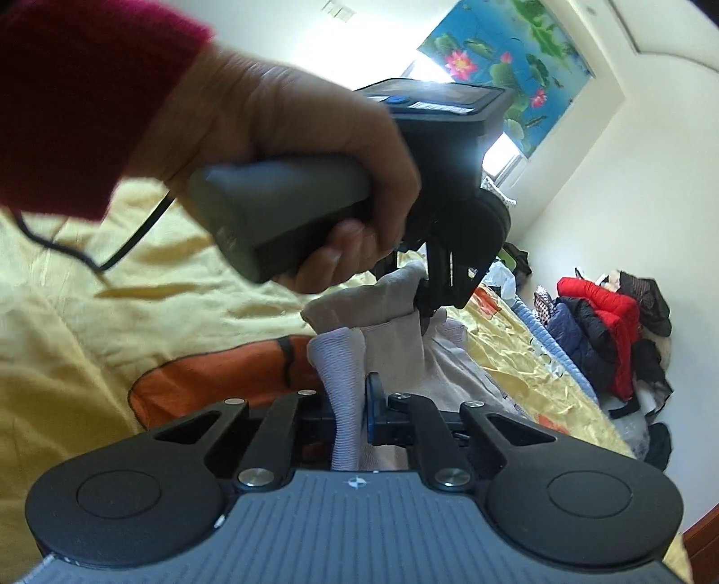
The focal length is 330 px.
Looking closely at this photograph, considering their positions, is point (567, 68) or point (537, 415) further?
point (567, 68)

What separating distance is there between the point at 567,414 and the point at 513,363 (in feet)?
0.460

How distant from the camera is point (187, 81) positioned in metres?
0.081

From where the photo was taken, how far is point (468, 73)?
177.0 cm

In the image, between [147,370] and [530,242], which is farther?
[530,242]

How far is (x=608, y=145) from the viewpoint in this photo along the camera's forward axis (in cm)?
208.1

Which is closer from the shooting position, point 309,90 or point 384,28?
point 309,90

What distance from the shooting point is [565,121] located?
6.729 ft

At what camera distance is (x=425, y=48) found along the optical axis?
5.362 feet

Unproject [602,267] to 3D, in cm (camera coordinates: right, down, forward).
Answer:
(177.6, -23.8, 191.7)

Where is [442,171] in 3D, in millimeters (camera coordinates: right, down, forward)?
(44, -64, 155)

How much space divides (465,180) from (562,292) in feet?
5.910

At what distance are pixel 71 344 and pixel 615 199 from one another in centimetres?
294.0

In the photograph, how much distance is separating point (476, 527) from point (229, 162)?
121mm

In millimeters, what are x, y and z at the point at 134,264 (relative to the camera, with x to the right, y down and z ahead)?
(-123, -20, 157)

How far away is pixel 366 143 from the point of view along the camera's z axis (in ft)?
0.381

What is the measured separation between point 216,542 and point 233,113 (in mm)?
117

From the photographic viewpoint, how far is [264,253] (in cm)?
10.5

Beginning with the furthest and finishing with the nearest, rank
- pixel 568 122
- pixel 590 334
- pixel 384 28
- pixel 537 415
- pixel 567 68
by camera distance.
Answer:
pixel 568 122
pixel 567 68
pixel 384 28
pixel 590 334
pixel 537 415

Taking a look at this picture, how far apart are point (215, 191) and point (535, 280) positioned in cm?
275.1

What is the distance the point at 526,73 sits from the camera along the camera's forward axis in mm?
1783

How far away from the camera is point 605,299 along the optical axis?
4.190ft

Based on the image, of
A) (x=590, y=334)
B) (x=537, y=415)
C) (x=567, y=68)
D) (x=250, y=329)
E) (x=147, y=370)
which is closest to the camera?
(x=147, y=370)
